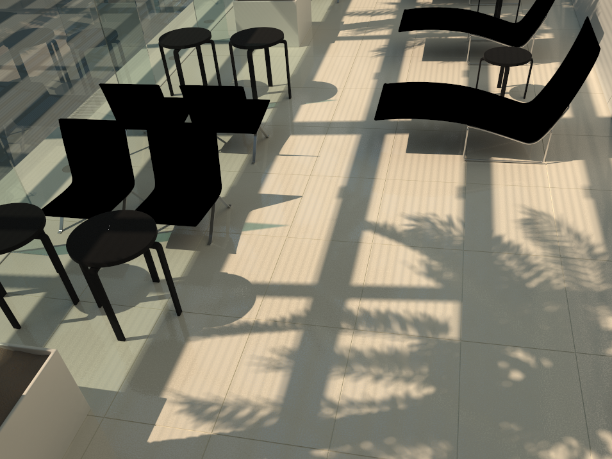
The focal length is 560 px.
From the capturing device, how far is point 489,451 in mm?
3407

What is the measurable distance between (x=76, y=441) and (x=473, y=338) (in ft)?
9.85

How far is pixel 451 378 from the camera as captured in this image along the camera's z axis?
154 inches

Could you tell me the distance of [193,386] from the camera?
4001mm

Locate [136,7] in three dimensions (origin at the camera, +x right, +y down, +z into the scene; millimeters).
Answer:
(-1923, -2458, 6914)

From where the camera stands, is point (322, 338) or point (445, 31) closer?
point (322, 338)

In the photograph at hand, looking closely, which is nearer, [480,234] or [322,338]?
[322,338]

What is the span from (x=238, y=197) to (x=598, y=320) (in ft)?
11.8

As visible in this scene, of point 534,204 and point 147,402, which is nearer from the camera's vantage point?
point 147,402

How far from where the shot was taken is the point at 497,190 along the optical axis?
586 cm

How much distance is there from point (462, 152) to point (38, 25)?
15.0 feet

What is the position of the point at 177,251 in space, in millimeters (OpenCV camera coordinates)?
(-1227, 212, 5374)

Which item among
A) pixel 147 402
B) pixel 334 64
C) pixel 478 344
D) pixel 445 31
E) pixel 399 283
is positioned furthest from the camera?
pixel 445 31

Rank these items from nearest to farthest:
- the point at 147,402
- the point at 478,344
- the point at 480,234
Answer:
the point at 147,402 → the point at 478,344 → the point at 480,234

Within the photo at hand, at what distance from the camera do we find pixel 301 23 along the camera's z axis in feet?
31.3

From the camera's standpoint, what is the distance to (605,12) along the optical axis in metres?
8.36

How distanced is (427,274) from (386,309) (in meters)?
0.58

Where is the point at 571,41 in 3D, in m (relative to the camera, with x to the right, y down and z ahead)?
(3.88, -2.69, 8.92)

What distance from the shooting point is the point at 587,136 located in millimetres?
6614

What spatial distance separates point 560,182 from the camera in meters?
5.90

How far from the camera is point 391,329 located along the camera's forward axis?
171 inches

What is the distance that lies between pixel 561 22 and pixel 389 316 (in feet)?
23.6

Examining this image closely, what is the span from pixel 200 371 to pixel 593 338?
298cm
